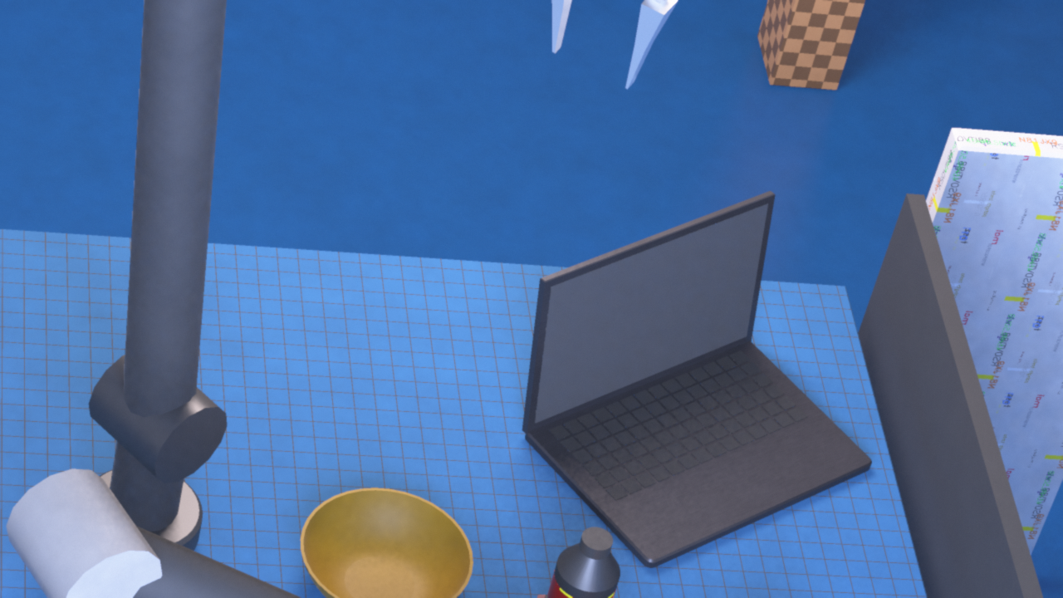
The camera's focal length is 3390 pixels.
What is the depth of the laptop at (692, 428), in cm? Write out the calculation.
Physical size: about 30.6 cm
Edge pixels: (623, 247), (732, 532)
Apparent size = sqrt((732 - 623)^2 + (532 - 247)^2) = 305 px
Distance from the camera = focal length * physical size / apparent size = 3390 * 30.6 / 305 = 340.1 cm
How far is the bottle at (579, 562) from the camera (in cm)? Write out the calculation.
Physical size: about 5.6 cm
Edge pixels: (557, 562), (616, 562)
Apparent size = 616 - 557 = 59 px
Distance from the camera = focal length * physical size / apparent size = 3390 * 5.6 / 59 = 321.8 cm
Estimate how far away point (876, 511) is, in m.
3.47
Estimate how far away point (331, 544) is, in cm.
327.2
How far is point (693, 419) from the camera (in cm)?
350.3
